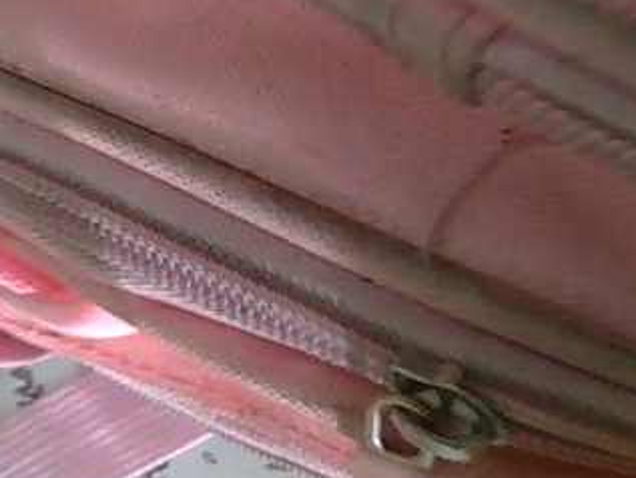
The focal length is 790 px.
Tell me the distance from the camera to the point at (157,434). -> Around 17.0 cm.
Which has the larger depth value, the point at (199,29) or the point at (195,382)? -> I'd go with the point at (195,382).
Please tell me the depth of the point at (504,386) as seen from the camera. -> Depth: 7.7 cm.
